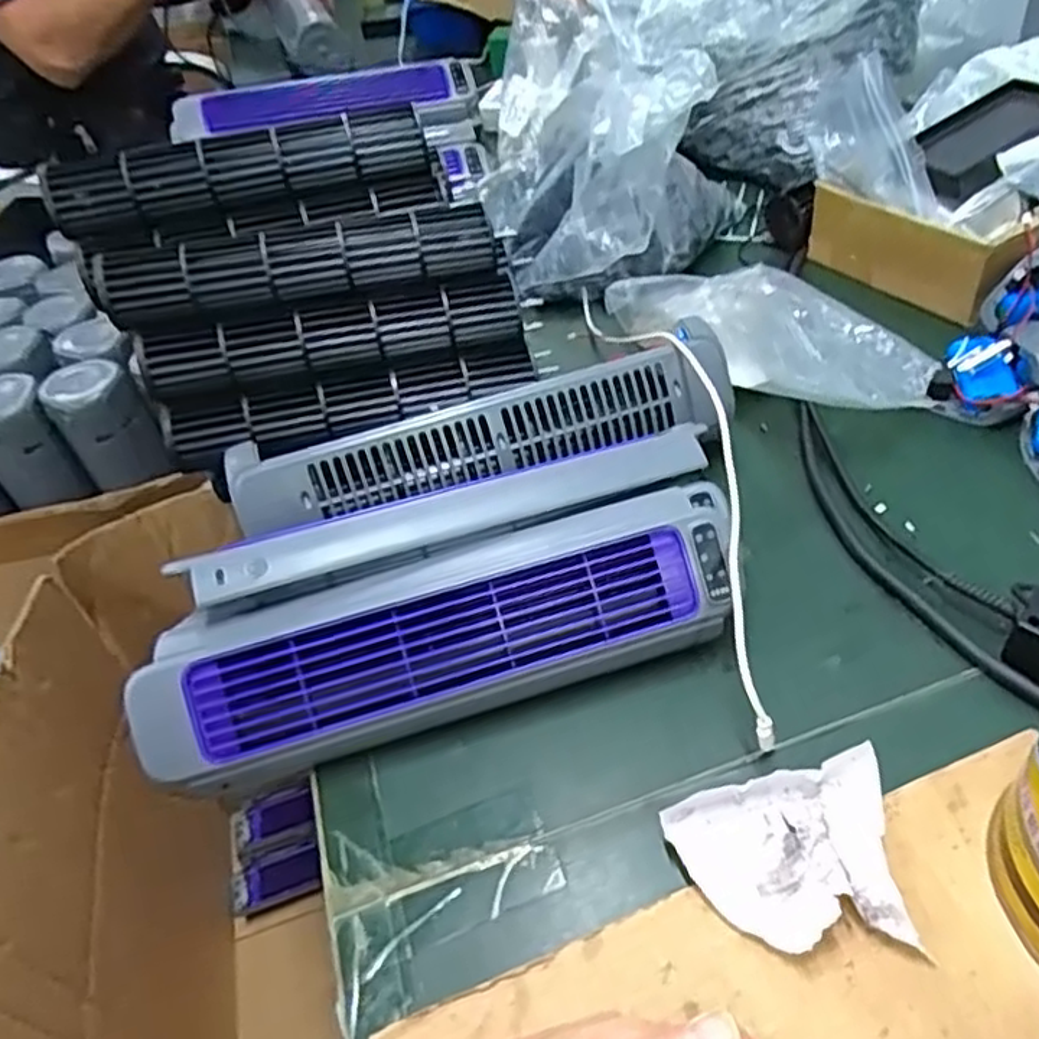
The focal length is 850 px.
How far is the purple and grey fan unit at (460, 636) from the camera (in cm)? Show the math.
Edge pixels: (129, 729), (727, 571)
Real size ~ 32.0 cm
Apparent size = sqrt((727 - 129)**2 + (729 - 571)**2) = 619 px
Distance = focal length * real size / apparent size = 850 * 32.0 / 619 = 43.9 cm
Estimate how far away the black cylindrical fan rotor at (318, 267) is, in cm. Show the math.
Edge pixels: (90, 298), (493, 234)
Real size ~ 24.3 cm
Apparent size = sqrt((493 - 90)**2 + (298 - 234)**2) = 408 px
Distance = focal length * real size / apparent size = 850 * 24.3 / 408 = 50.6 cm
